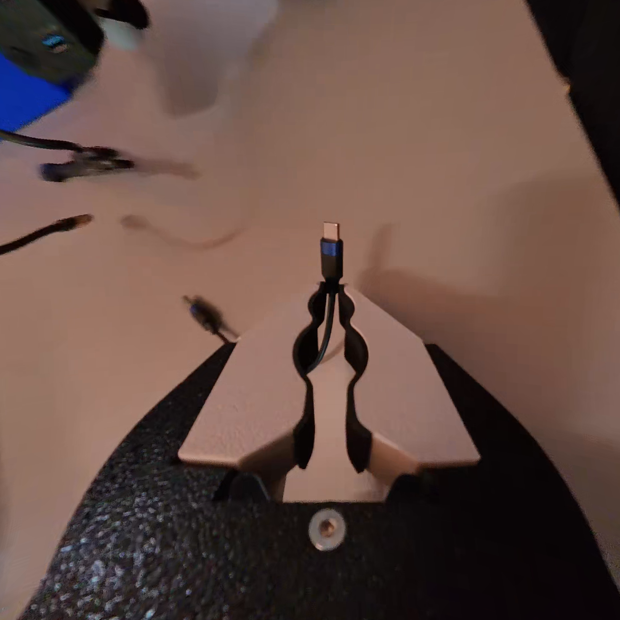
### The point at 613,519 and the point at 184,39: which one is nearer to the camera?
The point at 613,519

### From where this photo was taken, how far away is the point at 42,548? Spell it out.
Twenty-seven centimetres

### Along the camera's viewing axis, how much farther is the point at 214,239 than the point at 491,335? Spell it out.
Seven centimetres

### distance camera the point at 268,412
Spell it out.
Seven centimetres

